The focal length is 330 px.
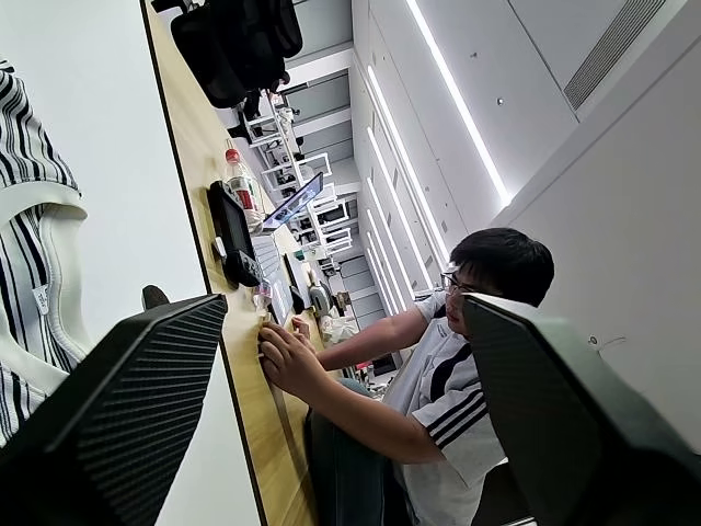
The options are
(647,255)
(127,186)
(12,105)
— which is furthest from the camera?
(647,255)

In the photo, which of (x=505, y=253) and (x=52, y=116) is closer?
(x=52, y=116)

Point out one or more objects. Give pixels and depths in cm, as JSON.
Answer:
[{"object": "white collar", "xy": [33, 275], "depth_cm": 19.7}]

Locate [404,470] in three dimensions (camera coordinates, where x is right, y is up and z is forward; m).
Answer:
(0.137, -0.449, 0.801)

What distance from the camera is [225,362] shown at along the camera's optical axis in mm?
449

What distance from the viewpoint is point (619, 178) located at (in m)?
1.94

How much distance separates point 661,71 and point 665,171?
18.66 inches

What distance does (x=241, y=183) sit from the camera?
733mm

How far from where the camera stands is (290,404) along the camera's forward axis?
68.4cm

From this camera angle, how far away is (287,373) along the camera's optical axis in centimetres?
61.7

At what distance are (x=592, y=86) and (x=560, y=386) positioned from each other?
2733 mm

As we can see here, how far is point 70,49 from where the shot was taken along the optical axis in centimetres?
33.7

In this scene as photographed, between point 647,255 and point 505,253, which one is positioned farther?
point 647,255

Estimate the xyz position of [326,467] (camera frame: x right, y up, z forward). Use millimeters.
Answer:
(-42, -370, 671)

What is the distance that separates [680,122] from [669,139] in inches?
3.67

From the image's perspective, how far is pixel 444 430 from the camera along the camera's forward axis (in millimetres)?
680

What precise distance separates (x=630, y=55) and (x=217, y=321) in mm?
2597

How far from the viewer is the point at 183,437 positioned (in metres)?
0.08
